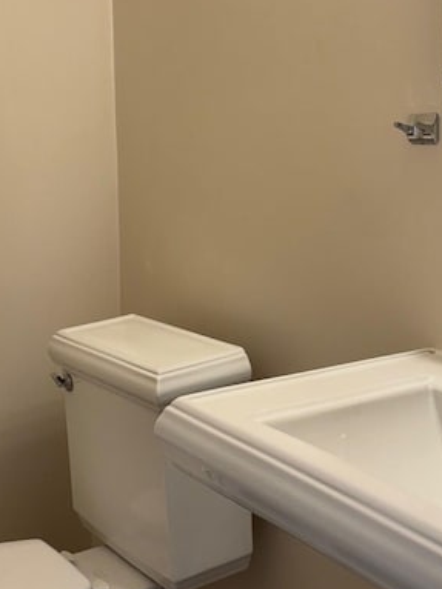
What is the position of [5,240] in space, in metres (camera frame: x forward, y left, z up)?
(2.12, 0.50, 0.12)

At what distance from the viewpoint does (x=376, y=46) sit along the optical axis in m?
1.51

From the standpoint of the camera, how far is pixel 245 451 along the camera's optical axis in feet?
3.61

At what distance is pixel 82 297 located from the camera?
2.27m

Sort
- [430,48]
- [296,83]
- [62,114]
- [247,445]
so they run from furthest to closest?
1. [62,114]
2. [296,83]
3. [430,48]
4. [247,445]

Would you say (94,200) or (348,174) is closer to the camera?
(348,174)

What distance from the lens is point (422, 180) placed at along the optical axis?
146 centimetres

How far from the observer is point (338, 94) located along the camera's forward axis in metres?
1.59

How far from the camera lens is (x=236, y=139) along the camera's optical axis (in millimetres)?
1842

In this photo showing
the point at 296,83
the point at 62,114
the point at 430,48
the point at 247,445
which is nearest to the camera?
the point at 247,445

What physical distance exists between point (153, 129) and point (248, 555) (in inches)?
36.7

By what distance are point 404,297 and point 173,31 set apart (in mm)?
844

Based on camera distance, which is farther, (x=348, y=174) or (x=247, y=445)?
(x=348, y=174)

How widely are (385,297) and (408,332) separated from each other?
0.23 feet

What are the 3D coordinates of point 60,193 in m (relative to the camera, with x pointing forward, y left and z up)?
(2.19, 0.38, 0.24)

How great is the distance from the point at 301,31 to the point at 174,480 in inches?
33.0

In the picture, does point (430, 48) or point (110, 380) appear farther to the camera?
point (110, 380)

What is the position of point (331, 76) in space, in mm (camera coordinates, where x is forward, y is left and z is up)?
(1598, -195, 383)

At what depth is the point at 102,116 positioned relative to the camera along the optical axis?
2228 mm

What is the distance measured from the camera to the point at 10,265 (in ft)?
7.03

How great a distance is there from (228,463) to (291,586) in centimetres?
81

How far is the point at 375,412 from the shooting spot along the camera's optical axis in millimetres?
1286

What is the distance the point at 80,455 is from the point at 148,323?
30 cm
